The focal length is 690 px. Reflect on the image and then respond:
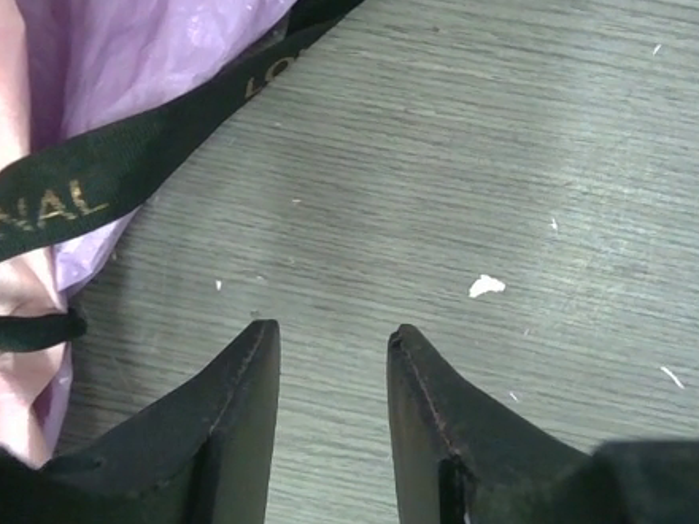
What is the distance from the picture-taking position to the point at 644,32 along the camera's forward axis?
0.19m

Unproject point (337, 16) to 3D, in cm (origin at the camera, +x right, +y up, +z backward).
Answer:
(-0.3, 6.7, -18.7)

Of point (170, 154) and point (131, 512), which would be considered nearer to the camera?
point (131, 512)

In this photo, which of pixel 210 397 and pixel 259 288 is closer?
pixel 210 397

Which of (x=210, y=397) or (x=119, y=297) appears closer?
(x=210, y=397)

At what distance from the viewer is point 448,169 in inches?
7.97

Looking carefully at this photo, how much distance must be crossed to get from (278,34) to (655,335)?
142 mm

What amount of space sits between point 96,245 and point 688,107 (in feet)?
0.54

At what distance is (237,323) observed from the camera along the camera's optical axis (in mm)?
220

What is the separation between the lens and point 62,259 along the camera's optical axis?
175 millimetres

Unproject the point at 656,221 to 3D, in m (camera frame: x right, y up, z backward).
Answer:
(0.090, 0.012, -0.201)

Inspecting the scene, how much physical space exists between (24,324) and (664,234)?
179 millimetres

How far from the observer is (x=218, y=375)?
0.11m

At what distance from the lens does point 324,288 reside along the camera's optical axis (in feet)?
0.70

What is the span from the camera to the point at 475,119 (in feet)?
0.65

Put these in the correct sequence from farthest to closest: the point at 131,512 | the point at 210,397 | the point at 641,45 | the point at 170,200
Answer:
the point at 170,200, the point at 641,45, the point at 210,397, the point at 131,512

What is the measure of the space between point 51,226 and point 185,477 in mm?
116

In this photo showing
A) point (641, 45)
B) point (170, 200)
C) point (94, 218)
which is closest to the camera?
point (94, 218)

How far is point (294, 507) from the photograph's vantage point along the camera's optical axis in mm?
235

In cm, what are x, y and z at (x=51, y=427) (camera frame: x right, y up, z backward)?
(-8.3, -4.6, -19.1)

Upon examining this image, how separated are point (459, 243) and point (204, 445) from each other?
0.14 metres

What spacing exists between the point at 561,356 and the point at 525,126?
72 mm

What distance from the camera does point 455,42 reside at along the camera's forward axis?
0.634 feet
